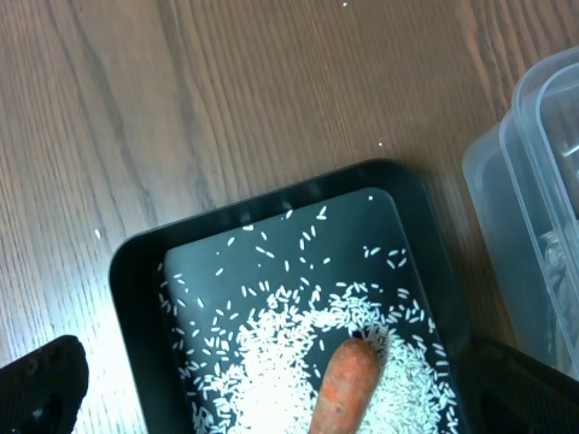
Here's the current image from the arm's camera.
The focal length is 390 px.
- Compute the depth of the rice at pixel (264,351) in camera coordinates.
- 25.2cm.
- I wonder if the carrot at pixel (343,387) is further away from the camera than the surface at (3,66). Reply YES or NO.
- NO
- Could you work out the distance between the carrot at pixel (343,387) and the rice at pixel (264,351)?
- Straight line: 5.6cm.
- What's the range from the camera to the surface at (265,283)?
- I'd estimate 25.5cm.
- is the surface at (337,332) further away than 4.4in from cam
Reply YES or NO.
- YES
